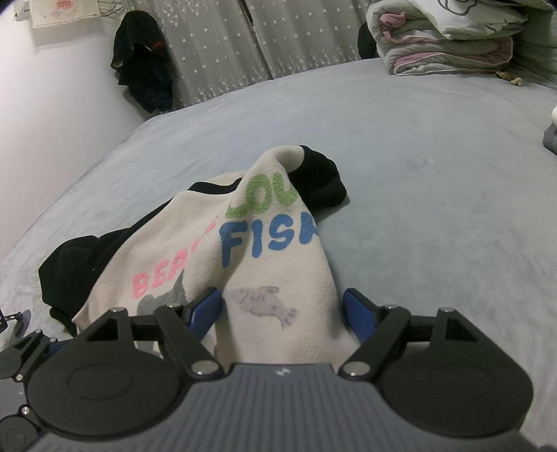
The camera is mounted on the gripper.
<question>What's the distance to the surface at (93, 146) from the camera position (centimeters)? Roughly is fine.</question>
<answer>About 157 centimeters</answer>
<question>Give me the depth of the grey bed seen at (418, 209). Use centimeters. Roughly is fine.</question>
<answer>About 19 centimeters</answer>
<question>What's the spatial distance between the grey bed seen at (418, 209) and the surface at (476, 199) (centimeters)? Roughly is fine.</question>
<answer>About 6 centimeters</answer>
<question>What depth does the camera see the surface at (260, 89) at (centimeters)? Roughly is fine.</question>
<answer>About 98 centimeters</answer>
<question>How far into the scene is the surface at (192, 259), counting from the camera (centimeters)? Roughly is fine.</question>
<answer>About 16 centimeters</answer>
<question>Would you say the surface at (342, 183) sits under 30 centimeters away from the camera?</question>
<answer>Yes</answer>
